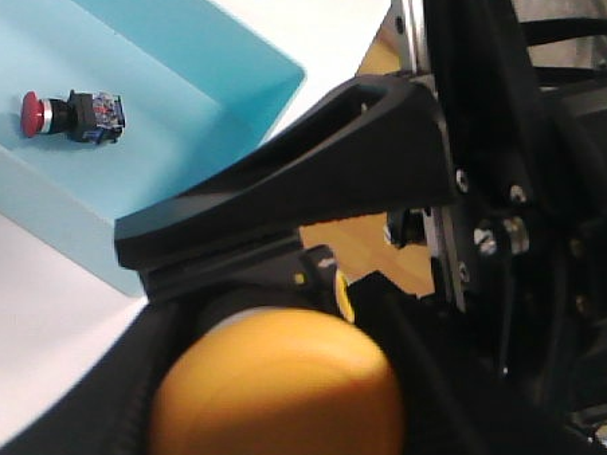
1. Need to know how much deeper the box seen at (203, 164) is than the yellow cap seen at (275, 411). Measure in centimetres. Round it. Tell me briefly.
Approximately 52 cm.
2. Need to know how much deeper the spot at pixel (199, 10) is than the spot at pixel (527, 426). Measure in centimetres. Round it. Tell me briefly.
Approximately 50 cm.
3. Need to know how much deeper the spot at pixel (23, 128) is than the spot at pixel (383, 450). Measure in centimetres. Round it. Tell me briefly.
Approximately 44 cm.
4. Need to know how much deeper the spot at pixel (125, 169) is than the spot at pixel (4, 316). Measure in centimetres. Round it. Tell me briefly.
Approximately 9 cm.
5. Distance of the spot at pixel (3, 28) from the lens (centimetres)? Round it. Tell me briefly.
Roughly 57 cm.
